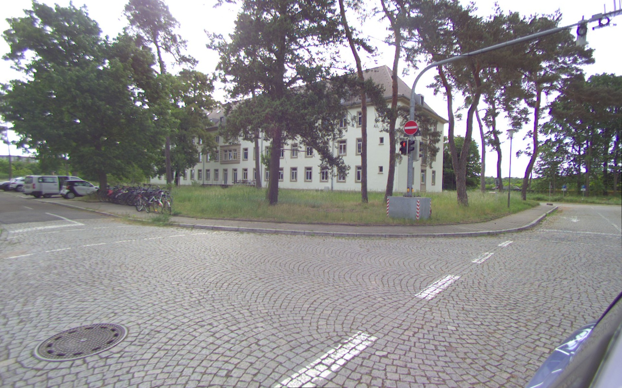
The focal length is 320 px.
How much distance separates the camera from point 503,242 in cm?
915

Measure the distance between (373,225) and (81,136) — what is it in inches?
816

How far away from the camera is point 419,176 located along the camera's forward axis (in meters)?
43.4

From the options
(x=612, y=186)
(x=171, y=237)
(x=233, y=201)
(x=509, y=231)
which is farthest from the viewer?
(x=612, y=186)

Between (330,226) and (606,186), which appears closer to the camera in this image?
(330,226)

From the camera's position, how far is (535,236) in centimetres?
1084

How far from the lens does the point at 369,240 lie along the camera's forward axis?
30.9 feet

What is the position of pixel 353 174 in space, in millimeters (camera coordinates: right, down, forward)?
(6223, -2029, 42447)

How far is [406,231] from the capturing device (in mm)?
10958

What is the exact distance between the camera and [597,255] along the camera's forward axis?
736cm

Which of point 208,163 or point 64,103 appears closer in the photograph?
point 64,103

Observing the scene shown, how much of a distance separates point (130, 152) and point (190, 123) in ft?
115

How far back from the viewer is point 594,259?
22.7 feet

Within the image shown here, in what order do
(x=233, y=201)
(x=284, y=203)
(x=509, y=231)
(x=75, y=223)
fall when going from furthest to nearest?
1. (x=284, y=203)
2. (x=233, y=201)
3. (x=509, y=231)
4. (x=75, y=223)

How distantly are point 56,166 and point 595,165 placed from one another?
4083 inches

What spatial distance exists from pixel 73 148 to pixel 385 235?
21.3m

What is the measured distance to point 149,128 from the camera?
22.5m

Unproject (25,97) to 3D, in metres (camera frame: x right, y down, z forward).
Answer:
(-16.64, -5.30, 19.02)

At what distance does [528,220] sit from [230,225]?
13.8 m

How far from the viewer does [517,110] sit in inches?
1580

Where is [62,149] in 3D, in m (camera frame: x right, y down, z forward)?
(-16.81, -2.72, 22.14)

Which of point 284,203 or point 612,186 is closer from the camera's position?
point 284,203

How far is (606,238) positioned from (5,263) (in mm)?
16177
